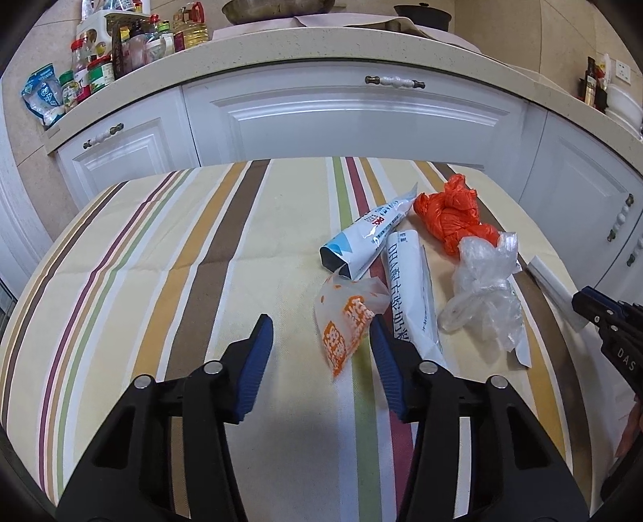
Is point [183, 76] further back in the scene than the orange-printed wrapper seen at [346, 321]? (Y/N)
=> Y
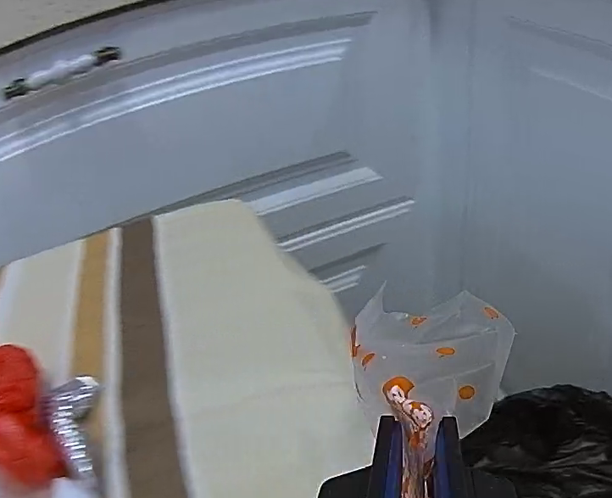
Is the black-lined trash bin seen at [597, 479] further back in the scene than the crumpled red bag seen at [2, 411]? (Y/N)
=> Y
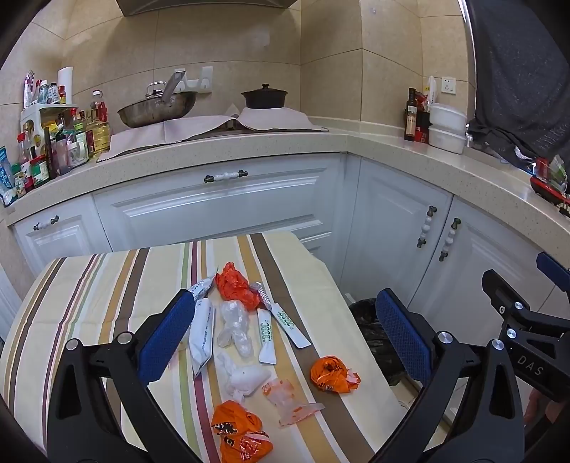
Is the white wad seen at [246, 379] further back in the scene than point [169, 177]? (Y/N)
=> N
